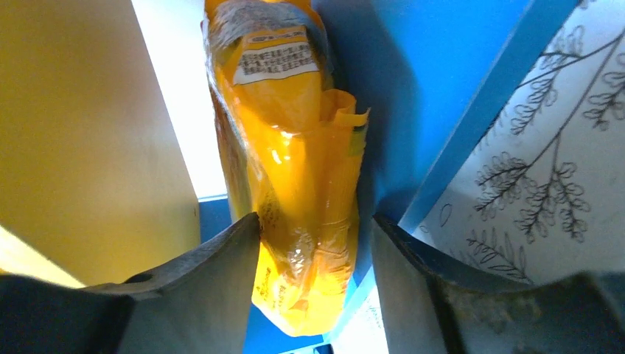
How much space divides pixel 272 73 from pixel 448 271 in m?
0.08

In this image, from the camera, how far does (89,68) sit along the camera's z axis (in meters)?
0.14

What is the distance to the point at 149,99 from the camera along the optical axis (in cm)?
24.4

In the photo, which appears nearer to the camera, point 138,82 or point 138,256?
point 138,256

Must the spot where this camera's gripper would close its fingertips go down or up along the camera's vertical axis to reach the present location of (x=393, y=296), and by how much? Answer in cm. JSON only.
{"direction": "down", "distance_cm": 2.1}

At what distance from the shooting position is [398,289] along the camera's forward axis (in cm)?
10.1

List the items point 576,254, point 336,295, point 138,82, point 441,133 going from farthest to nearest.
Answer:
point 138,82 → point 336,295 → point 441,133 → point 576,254

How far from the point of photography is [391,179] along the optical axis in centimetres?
13.4

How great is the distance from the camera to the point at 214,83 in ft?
0.40

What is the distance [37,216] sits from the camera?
0.09m

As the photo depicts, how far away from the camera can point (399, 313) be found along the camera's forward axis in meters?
0.10

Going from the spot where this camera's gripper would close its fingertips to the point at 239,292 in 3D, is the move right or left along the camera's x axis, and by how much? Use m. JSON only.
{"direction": "left", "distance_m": 0.026}

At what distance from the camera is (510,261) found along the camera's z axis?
0.303 feet

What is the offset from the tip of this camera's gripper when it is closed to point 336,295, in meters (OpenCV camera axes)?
(0.011, 0.036, 0.000)

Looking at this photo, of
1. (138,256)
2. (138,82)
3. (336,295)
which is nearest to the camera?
(336,295)

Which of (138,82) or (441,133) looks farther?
(138,82)

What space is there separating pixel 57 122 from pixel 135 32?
6.09 inches

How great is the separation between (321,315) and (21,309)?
138 mm

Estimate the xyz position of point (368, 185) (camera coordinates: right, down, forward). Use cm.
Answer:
(2.6, 0.2, 15.7)

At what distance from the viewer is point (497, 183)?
0.306 ft

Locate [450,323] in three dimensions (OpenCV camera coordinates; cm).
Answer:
(2.6, 2.8, 6.2)

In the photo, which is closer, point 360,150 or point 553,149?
point 553,149

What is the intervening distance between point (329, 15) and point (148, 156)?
0.15 meters

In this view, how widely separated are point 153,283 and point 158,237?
161 millimetres

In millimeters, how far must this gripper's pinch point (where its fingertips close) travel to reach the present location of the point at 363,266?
60

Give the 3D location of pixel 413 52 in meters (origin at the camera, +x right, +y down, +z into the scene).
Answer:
(0.032, -0.042, 0.105)

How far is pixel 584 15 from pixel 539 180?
3.7cm
